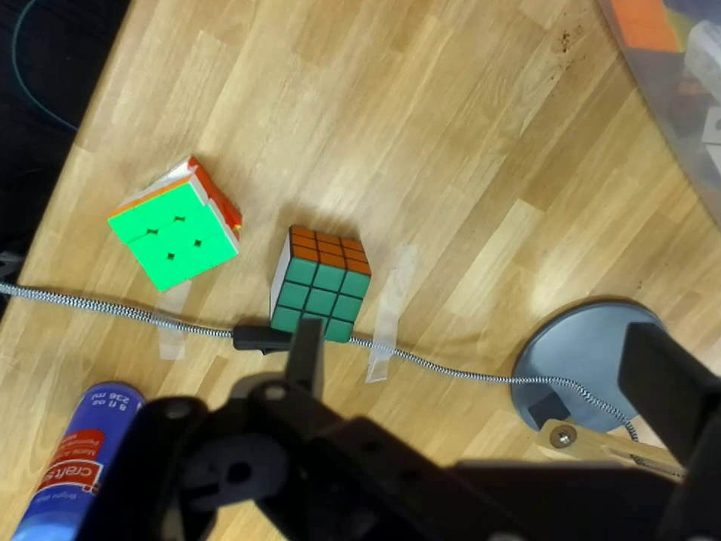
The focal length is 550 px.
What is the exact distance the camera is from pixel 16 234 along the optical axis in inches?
44.41

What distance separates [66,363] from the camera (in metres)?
0.419

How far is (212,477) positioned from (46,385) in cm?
37.9

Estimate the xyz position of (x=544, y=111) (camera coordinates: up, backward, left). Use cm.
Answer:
(11.2, -38.7, -13.0)

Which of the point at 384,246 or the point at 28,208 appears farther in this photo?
the point at 28,208

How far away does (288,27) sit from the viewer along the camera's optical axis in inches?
13.50

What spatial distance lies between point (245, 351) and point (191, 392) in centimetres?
5.7

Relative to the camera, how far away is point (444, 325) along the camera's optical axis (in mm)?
453

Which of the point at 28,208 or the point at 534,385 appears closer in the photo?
the point at 534,385

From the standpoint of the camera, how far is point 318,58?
35.3 cm

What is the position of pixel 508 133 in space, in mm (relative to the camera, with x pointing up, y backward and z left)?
(98, -390, -106)

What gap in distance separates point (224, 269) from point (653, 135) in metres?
0.332

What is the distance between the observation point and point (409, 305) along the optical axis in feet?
1.437

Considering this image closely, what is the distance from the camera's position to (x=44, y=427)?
440 mm

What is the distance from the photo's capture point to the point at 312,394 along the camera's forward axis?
0.406 feet

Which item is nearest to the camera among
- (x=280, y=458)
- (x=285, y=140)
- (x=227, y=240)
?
(x=280, y=458)

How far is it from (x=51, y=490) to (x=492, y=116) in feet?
1.213

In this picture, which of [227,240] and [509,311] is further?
[509,311]

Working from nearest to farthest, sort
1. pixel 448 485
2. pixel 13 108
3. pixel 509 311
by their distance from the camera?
pixel 448 485 → pixel 509 311 → pixel 13 108

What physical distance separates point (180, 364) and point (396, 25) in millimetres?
293

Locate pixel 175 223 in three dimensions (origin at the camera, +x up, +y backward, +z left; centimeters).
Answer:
(2.7, -32.6, 10.8)

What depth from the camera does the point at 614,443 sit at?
1.336ft

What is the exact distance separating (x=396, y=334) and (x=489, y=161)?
0.154 meters
